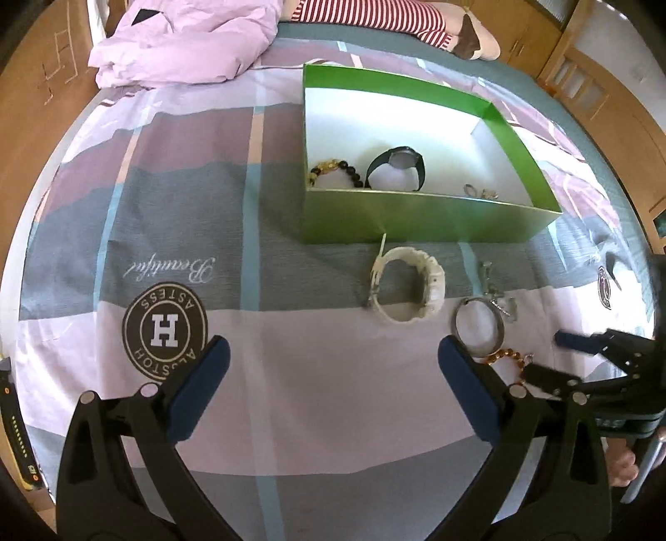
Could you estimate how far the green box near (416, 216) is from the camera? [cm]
Around 18.8 cm.
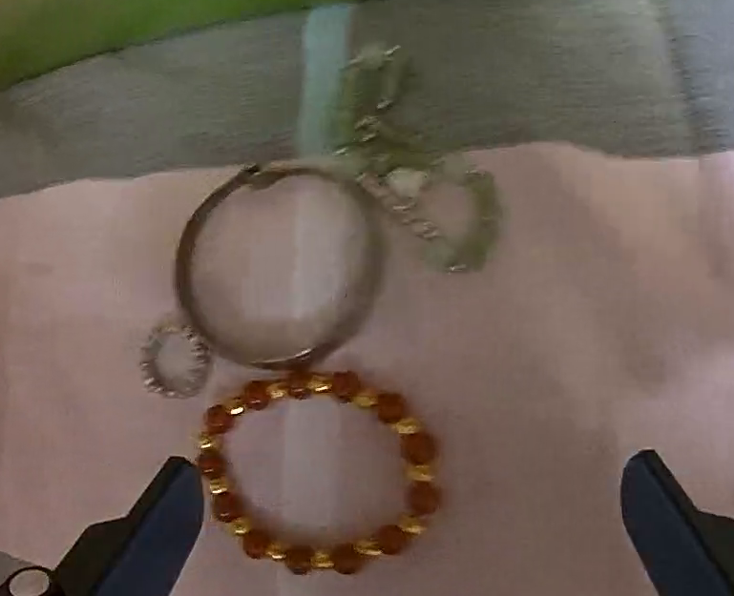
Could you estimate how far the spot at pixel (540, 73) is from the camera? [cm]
Around 15.4 cm.
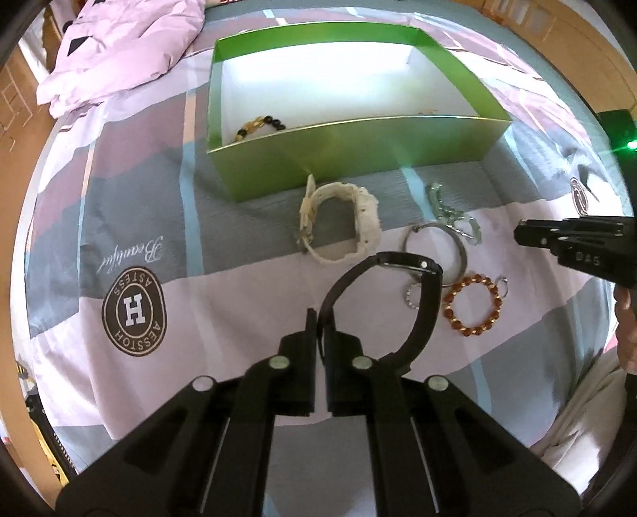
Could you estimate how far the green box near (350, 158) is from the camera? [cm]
Around 18.4 cm.
